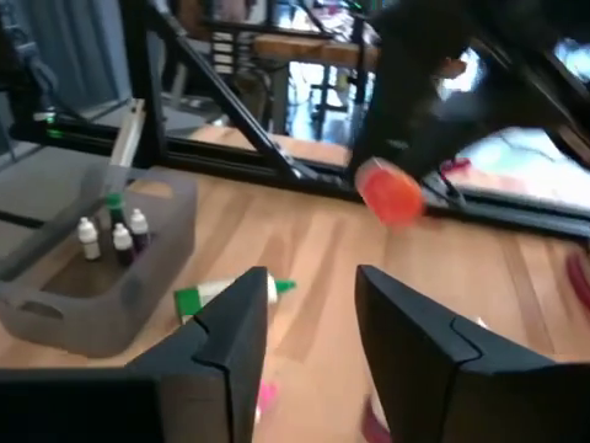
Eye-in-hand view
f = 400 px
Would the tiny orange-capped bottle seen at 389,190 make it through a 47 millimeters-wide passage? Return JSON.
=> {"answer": true}
